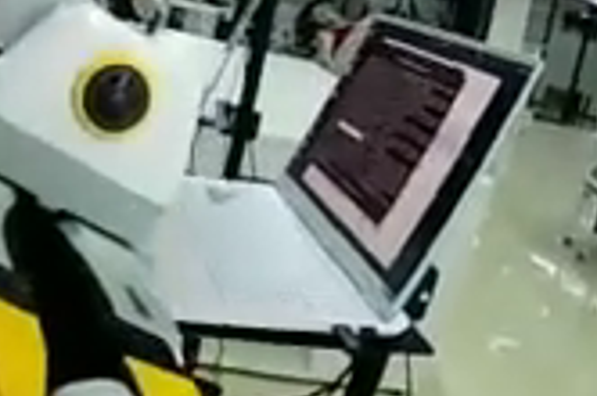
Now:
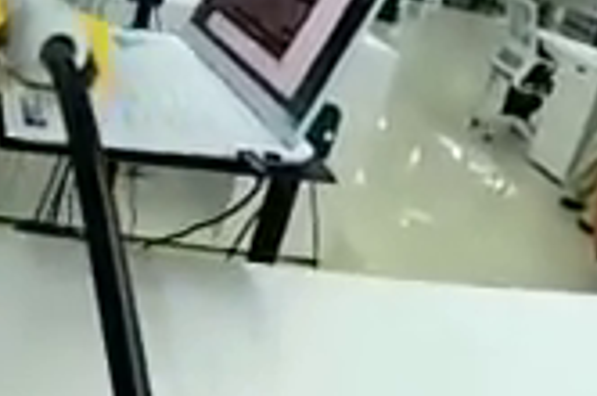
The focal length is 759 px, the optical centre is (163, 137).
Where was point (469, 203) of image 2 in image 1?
[560, 325]
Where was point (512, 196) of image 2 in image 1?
out of view
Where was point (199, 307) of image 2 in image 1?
out of view
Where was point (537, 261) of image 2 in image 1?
out of view
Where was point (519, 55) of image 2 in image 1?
out of view
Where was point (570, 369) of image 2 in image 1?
out of view
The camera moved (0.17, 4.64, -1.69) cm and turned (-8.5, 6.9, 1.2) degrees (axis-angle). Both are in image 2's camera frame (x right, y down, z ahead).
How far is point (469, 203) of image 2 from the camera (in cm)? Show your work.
Same point in image 1: (560, 325)
Lens distortion: too large to triangulate
Depth: about 319.3 cm
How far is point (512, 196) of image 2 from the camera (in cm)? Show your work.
Same point in image 1: out of view, so can't triangulate
Depth: about 340.2 cm
